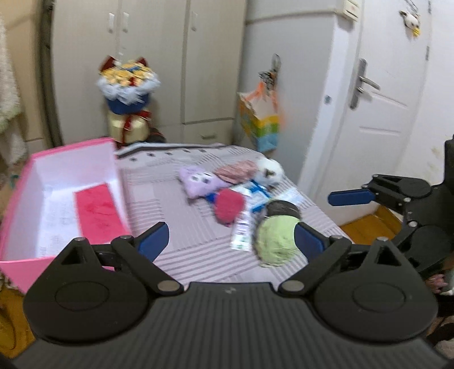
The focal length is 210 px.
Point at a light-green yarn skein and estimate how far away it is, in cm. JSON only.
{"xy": [276, 247], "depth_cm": 30.1}
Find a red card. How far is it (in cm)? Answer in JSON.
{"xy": [100, 223], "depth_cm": 33.5}
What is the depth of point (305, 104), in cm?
78.8
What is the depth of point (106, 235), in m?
0.318
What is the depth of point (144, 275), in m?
0.063
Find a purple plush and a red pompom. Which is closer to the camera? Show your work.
Purple plush: pixel (199, 183), depth ≈ 42.5 cm
Red pompom: pixel (229, 203), depth ≈ 37.9 cm
Compare the depths: 37.9 < 42.5
Closer: red pompom
